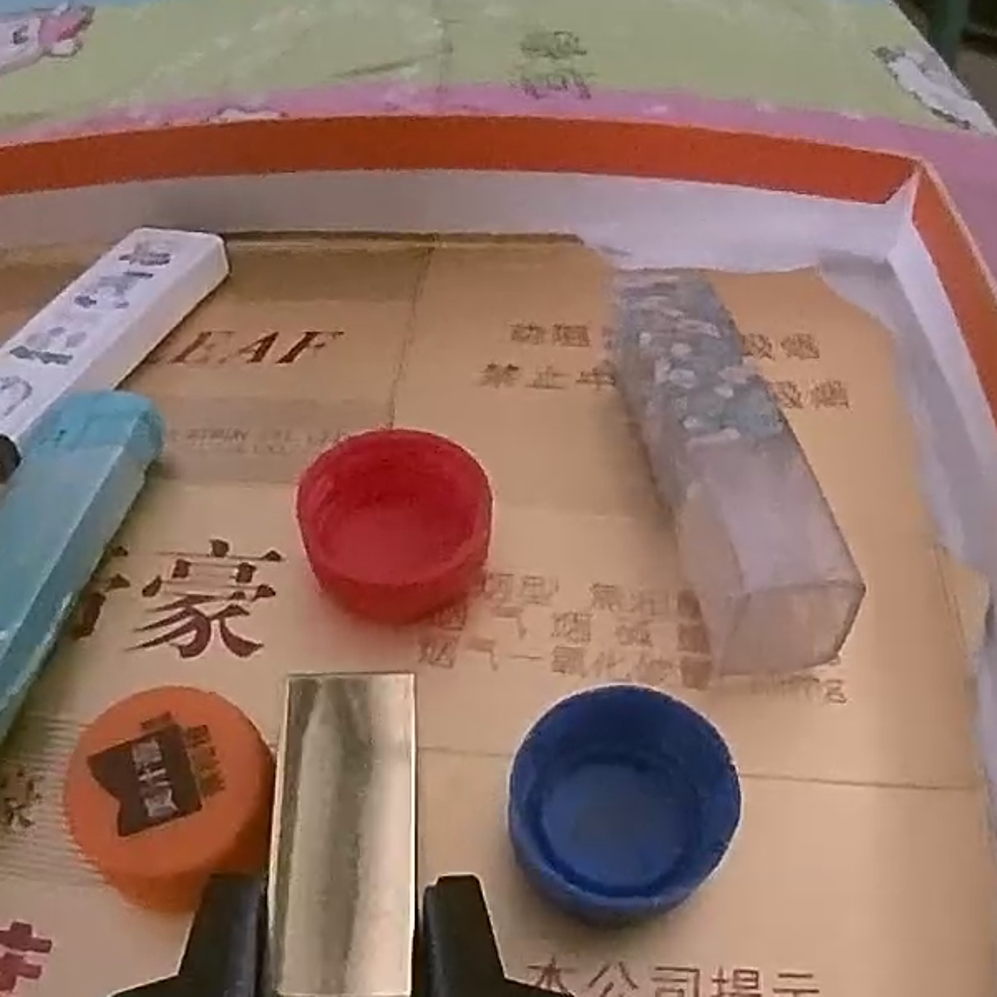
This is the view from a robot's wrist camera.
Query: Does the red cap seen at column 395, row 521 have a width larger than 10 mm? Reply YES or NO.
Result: YES
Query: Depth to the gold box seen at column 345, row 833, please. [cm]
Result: 12.4 cm from the camera.
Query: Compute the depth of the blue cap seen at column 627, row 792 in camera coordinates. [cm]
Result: Its depth is about 13.2 cm.
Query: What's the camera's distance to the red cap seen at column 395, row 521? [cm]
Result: I'd estimate 16.0 cm.
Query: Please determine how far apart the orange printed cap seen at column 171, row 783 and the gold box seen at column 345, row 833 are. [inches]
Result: I get 1.0 in.
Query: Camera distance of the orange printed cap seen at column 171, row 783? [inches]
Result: I'd estimate 5.3 in.
